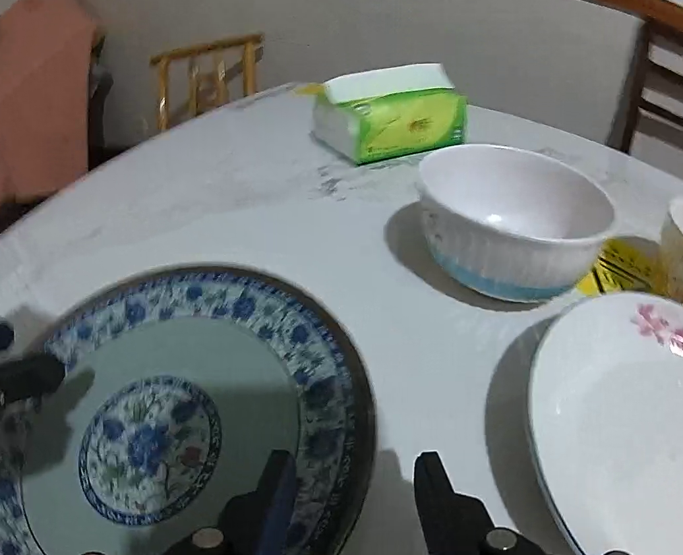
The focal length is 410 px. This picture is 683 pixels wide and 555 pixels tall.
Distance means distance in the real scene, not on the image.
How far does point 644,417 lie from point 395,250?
182mm

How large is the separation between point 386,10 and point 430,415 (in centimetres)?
122.1

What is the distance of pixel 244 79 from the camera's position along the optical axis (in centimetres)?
127.6

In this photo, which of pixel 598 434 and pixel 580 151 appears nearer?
pixel 598 434

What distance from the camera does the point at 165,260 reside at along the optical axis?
0.923 ft

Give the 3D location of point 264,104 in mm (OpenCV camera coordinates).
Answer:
(-125, -289, 620)

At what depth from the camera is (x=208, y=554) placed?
2.42 inches

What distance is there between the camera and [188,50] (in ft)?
4.01

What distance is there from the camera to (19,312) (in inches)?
10.17

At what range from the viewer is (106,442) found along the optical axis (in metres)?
0.15

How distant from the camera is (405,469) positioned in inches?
5.84

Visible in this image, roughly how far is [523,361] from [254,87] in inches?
53.73

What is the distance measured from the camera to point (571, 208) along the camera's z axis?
22.9 centimetres

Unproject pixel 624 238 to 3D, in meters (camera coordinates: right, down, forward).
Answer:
(0.232, -0.043, 0.277)

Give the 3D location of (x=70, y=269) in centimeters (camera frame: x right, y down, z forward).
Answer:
(-23.1, -1.8, 29.4)

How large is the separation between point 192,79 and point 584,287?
4.756 ft

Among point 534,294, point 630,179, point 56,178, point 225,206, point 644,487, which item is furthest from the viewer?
point 56,178

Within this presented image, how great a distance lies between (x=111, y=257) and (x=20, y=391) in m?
0.19

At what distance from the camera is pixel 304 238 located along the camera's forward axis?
0.28 metres

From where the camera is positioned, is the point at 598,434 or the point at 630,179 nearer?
the point at 598,434

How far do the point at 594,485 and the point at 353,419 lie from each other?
0.11 meters

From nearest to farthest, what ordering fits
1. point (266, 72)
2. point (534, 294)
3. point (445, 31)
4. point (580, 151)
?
point (534, 294) < point (580, 151) < point (445, 31) < point (266, 72)

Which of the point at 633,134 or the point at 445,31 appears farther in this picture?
the point at 445,31
